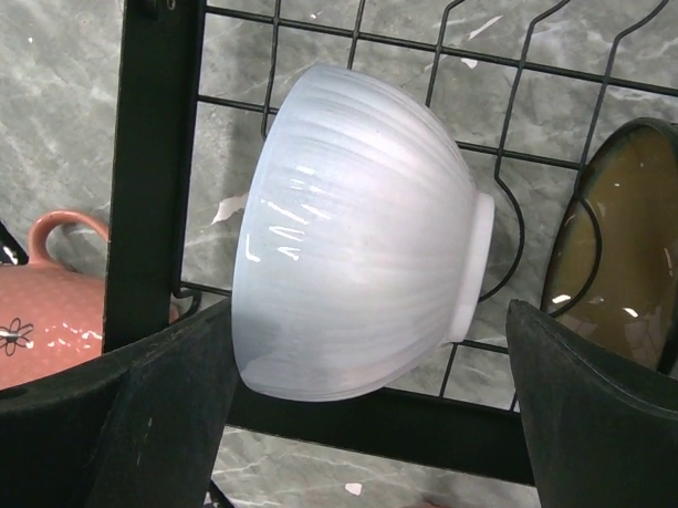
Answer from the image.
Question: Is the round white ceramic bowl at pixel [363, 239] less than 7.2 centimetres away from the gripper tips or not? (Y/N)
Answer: Y

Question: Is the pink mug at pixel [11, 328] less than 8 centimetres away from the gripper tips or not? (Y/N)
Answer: N

